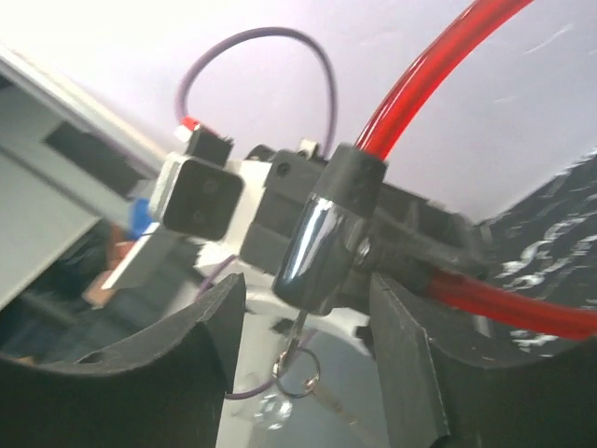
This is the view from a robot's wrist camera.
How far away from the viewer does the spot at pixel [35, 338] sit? By my estimate, the spot at pixel [35, 338] is 2.49 m from the camera.
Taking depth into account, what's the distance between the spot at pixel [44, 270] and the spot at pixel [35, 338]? In the real scene, the spot at pixel [44, 270] and the spot at pixel [35, 338] are separated by 0.46 m, point to point.
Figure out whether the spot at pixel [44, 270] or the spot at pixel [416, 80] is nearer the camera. Of the spot at pixel [416, 80] and the spot at pixel [44, 270], the lower depth value goes to the spot at pixel [416, 80].
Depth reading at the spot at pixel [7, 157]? The camera's distance to the spot at pixel [7, 157] comes out to 2.99 m.
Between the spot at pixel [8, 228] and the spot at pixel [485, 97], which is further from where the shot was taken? Of the spot at pixel [485, 97] and the spot at pixel [8, 228], the one farther from the camera is the spot at pixel [8, 228].
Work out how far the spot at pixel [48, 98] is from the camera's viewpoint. From the lens, the spot at pixel [48, 98] is about 0.71 m away.
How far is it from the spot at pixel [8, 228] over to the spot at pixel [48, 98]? The estimated distance from the spot at pixel [48, 98] to the spot at pixel [8, 228] is 2.54 m.
